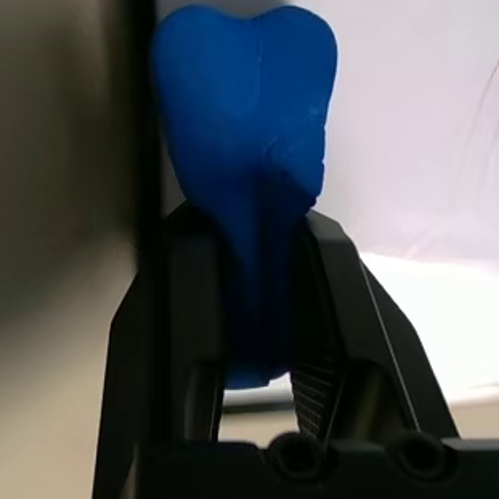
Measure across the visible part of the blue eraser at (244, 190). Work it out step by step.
Real size ≈ 6.8 cm
Endpoints: (244, 18), (244, 385)
Size in the image = 385 − 18 = 367 px
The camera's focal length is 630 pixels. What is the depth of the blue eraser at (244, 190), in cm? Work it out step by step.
Depth = focal length × real size / size in the image = 630 × 6.8 / 367 = 11.7 cm
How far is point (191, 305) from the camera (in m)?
0.093
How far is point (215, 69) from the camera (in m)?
0.117
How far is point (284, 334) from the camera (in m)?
0.114
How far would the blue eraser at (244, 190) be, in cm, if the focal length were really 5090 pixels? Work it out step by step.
Depth = focal length × real size / size in the image = 5090 × 6.8 / 367 = 94.3 cm
